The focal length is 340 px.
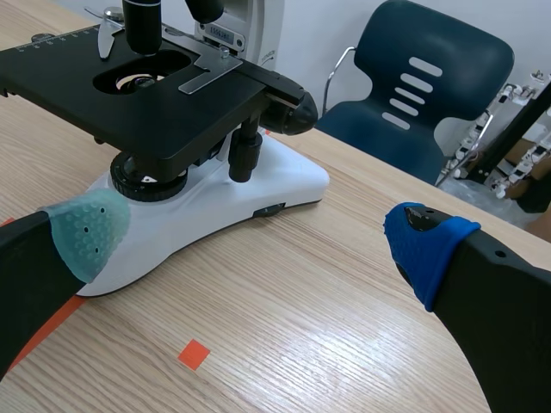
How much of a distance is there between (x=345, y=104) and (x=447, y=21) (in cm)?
40.2

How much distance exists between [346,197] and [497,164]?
154.4 cm

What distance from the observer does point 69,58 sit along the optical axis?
0.214m

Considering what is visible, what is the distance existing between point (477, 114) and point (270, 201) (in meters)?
0.937

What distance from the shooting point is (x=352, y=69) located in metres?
1.182

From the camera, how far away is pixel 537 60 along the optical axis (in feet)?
4.318

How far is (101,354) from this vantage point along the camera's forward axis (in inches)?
10.40

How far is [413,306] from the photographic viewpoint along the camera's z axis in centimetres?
36.3

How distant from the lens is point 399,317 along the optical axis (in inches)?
13.77

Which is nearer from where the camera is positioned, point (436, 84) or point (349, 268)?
point (349, 268)

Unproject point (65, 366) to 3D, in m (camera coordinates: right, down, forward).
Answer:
(-0.165, 0.124, 0.253)

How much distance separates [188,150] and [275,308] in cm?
19.6

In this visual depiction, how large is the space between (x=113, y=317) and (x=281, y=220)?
0.202 m

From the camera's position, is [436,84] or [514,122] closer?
[436,84]

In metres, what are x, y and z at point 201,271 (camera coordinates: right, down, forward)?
(-0.079, 0.066, 0.335)

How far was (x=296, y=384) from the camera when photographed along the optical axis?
0.929 ft

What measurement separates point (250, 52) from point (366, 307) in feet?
0.897

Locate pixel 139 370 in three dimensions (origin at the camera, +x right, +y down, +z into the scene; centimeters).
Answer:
(-11.2, 13.1, 26.3)

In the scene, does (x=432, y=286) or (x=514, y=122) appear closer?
(x=432, y=286)

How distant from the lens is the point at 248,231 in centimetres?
38.1

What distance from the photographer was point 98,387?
9.82 inches

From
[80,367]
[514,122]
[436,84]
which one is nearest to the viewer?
[80,367]

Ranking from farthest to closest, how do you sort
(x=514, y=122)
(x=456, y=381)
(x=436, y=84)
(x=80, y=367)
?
(x=514, y=122) → (x=436, y=84) → (x=456, y=381) → (x=80, y=367)
